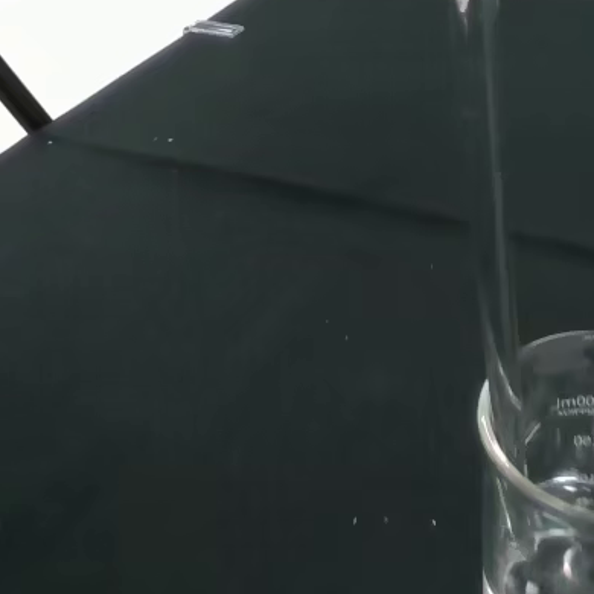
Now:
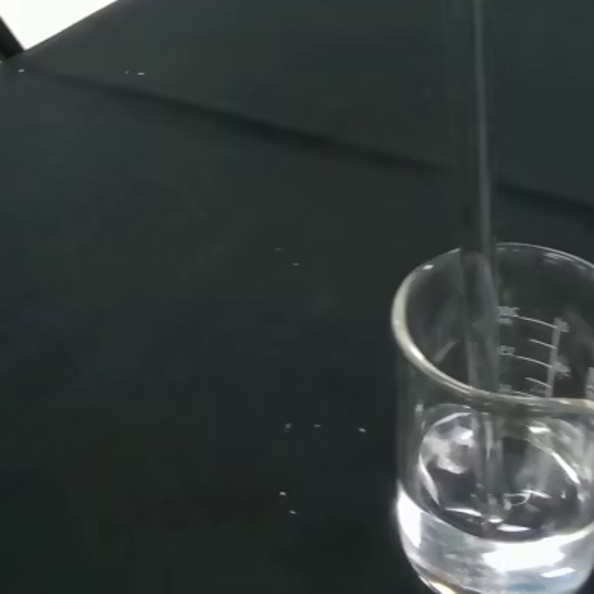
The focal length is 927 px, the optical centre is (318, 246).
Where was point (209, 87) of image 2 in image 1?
[240, 150]
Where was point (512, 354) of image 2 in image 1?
out of view
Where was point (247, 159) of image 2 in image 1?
[285, 225]
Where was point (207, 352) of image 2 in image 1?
[262, 440]
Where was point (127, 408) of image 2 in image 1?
[182, 508]
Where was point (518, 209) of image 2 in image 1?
[572, 267]
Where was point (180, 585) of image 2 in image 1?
out of view
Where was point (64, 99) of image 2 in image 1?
[94, 171]
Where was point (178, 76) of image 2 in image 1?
[208, 141]
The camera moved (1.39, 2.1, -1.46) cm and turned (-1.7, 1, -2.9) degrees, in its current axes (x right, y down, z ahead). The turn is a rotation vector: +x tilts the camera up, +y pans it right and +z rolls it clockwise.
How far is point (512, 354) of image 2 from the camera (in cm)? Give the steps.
Match in image 1: out of view, so can't triangulate
Depth ≈ 30.1 cm
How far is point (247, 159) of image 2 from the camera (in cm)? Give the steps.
Match in image 1: (285, 225)
Lens distortion: small
Corrected for the turn = (285, 225) rotated by (1.7, -1, 2.9) degrees = (271, 195)
Disparity in y = 195 − 159 = 36 px
Pixels from centre = 195 − 246 = -51 px
Depth = (focal length × move down − pixels from centre × move ahead) / disparity = (927 × 2.1 − (-51) × (-1.46)) / 36 = (1946.7 − 74.46) / 36 = 1872.24 / 36 = 52.0 cm
